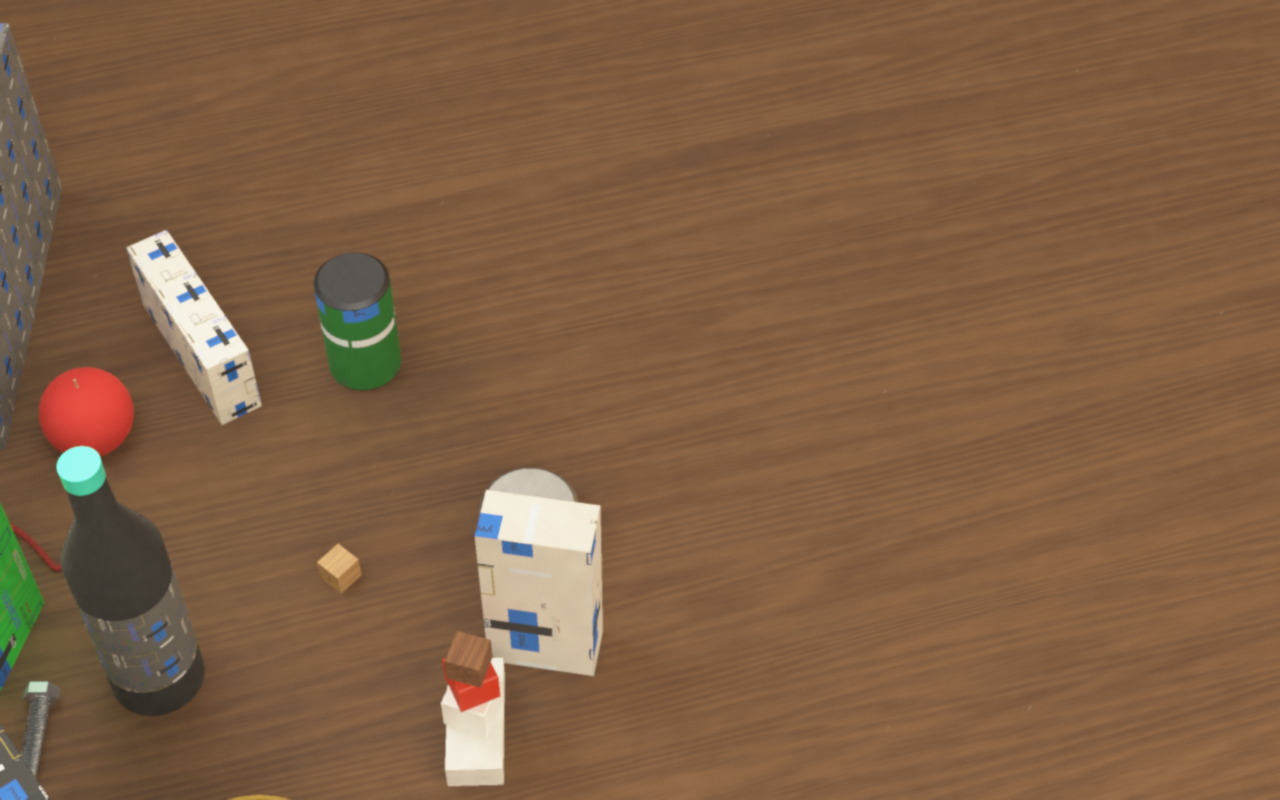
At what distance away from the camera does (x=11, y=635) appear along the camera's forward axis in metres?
1.648

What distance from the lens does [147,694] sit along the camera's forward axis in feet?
5.275

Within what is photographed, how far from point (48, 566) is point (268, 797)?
321 millimetres

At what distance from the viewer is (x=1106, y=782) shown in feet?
5.270

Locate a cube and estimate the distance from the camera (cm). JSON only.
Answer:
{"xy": [468, 659], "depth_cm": 152.7}

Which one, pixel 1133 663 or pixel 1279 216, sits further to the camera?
pixel 1279 216

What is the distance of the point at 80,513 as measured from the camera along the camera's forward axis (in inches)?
56.82

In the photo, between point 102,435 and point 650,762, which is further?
point 102,435

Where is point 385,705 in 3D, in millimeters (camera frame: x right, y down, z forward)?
(-207, 248, 1644)

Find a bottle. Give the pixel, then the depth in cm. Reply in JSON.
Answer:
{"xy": [127, 594], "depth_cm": 149.3}

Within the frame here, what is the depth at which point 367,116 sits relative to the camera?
204.4cm

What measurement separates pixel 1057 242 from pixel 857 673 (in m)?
0.522

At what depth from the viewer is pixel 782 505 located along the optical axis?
176.3cm

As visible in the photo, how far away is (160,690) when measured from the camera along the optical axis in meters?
1.608

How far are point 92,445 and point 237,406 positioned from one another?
0.132m

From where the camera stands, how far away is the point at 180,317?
5.837ft

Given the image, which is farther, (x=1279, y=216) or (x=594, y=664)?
(x=1279, y=216)

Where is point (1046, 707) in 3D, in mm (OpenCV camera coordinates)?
(331, 250, 1646)

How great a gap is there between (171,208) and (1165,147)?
98.5 cm
